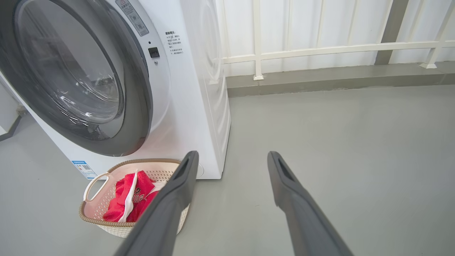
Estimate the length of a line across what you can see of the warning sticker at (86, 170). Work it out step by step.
Physical size ≈ 9.7 cm
Edge pixels: (77, 161), (93, 178)
Apparent size = √((93 − 77)² + (178 − 161)²) = 23 px
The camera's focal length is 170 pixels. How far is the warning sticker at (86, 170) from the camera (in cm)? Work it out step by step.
Distance = focal length × physical size ÷ apparent size = 170 × 9.7 ÷ 23 = 71.7 cm
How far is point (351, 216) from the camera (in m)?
0.520
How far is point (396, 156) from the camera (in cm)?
67.3
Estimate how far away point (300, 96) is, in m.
1.192
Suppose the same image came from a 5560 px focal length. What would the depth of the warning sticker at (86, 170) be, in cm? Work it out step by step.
Distance = focal length × physical size ÷ apparent size = 5560 × 9.7 ÷ 23 = 2344.9 cm
